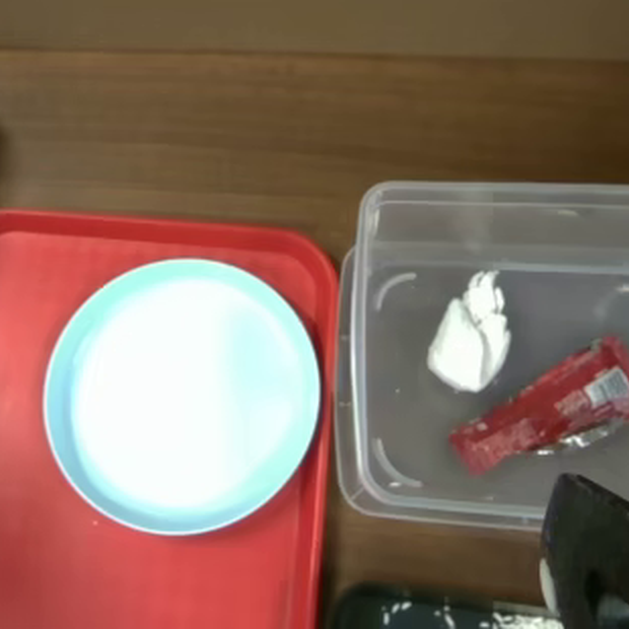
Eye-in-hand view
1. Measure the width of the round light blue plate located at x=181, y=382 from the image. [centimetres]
~18.5cm
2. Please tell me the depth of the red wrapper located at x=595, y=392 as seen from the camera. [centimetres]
~41.4cm
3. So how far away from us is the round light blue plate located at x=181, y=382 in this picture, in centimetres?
~45.8cm
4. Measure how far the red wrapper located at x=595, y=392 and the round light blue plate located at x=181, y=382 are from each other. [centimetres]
~26.8cm
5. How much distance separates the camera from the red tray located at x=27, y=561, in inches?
~16.7in
